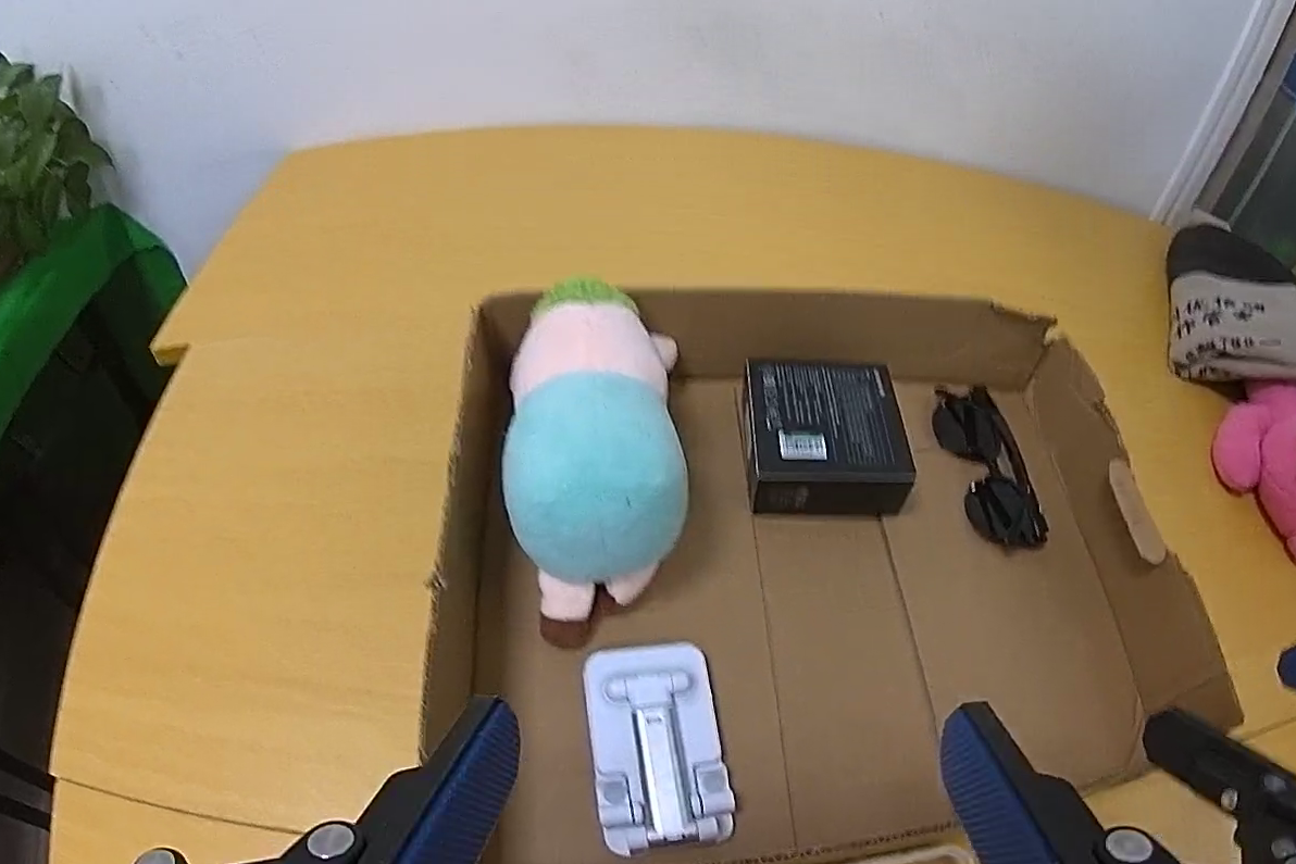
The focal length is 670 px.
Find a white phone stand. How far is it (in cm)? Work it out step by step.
Location: (657, 756)
Opposite edges: (591, 757), (720, 737)
Apparent span = √((720 − 591)² + (757 − 737)²) = 131 px
Physical span ≈ 6.6 cm
Distance from the camera = focal length × physical span / apparent span = 670 × 6.6 / 131 = 33.8 cm
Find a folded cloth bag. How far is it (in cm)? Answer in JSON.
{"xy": [1261, 327], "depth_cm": 52.7}
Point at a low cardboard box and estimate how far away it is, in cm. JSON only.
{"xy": [451, 533], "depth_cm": 30.5}
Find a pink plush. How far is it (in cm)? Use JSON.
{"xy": [1293, 466], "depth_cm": 45.8}
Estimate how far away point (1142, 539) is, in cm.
37.6
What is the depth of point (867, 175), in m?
0.713
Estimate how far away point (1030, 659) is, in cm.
38.8
